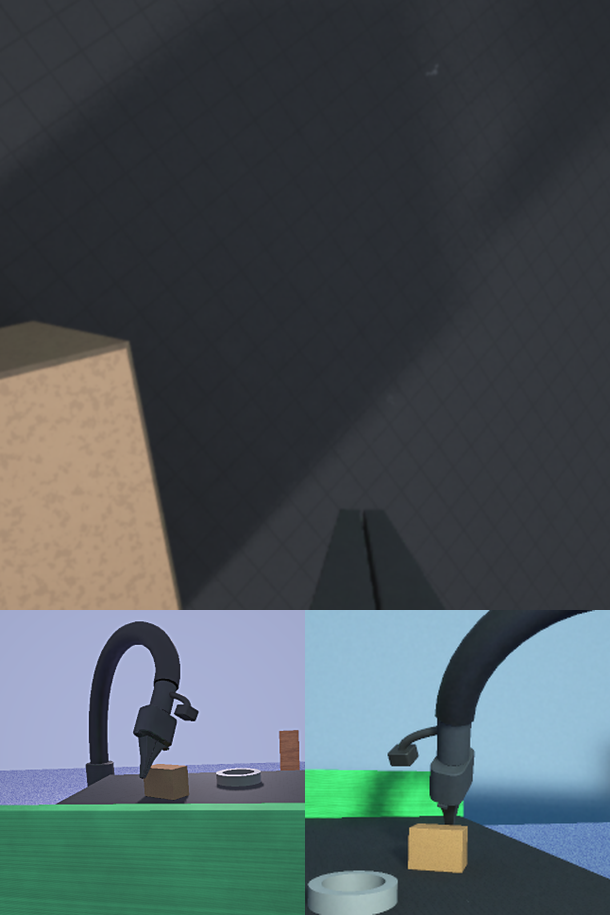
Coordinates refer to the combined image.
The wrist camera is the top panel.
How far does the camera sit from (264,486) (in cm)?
19.1

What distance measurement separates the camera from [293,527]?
0.644 feet

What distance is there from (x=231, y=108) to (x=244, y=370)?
0.064 m

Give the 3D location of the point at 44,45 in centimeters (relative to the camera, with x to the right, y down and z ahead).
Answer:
(-5.6, -5.5, 16.1)

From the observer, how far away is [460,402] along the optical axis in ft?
0.738

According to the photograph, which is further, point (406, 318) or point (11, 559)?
point (406, 318)

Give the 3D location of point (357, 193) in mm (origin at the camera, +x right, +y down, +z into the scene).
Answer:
(14, -30, 204)

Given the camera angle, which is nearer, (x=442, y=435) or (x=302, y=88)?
(x=302, y=88)

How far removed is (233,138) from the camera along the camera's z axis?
0.184 metres

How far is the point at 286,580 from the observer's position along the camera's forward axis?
195 mm

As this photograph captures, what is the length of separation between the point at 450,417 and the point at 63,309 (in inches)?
4.59

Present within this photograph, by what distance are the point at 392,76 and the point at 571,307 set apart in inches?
3.85

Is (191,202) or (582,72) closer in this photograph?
(191,202)

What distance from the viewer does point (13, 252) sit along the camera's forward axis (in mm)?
158

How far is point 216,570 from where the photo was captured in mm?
185

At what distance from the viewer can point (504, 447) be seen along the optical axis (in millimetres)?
235

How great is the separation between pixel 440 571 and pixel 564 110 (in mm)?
148
